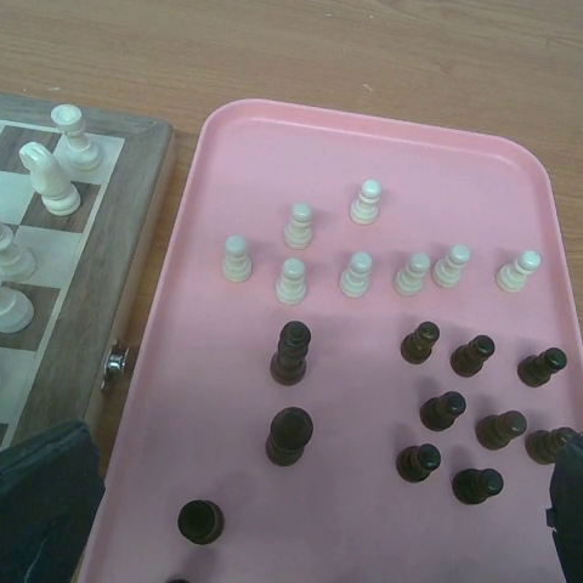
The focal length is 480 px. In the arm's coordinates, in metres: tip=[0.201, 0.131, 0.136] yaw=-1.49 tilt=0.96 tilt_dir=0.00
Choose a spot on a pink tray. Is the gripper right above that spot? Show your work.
Pink tray: at (335, 516)
Where the gripper would land: (296, 508)
Error right in the image ≈ 0.017 m
Error up in the image ≈ -0.002 m
Image right, in the arm's axes = (cos(yaw), sin(yaw)) = (cos(-1.49), sin(-1.49)) = (0.081, -0.997)
Image up, in the arm's axes = (-sin(yaw), cos(yaw)) = (0.997, 0.081)
Move = error right × image right + error up × image up = 0.017 × (0.081, -0.997) + (-0.002) × (0.997, 0.081) = (-0.001, -0.017) m
New position = tip + move = (0.201, 0.131) + (-0.001, -0.017) = (0.200, 0.114) m
Length of the move = √((-0.001)² + (-0.017)²) = 0.017 m
Lined up (within 0.02 m)? 0.017 < 0.02, so yes
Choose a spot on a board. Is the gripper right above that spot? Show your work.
Board: at (89, 252)
Where the gripper would land: (296, 508)
Error right in the image ≈ -0.106 m
Error up in the image ≈ 0.107 m
Image right, in the arm's axes = (cos(yaw), sin(yaw)) = (cos(-1.49), sin(-1.49)) = (0.081, -0.997)
Image up, in the arm's axes = (-sin(yaw), cos(yaw)) = (0.997, 0.081)
Move = error right × image right + error up × image up = -0.106 × (0.081, -0.997) + 0.107 × (0.997, 0.081) = (0.098, 0.114) m
New position = tip + move = (0.201, 0.131) + (0.098, 0.114) = (0.299, 0.245) m
Length of the move = √(0.098² + 0.114²) = 0.150 m
Lined up (within 0.02 m)? 0.150 ≥ 0.02, so no
